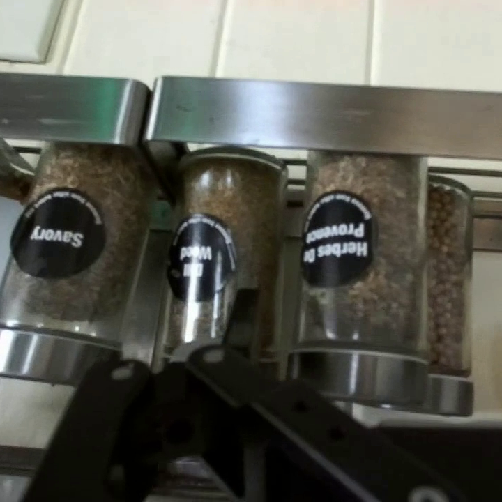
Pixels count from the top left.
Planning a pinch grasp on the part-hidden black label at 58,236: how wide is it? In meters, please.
Approx. 0.030 m
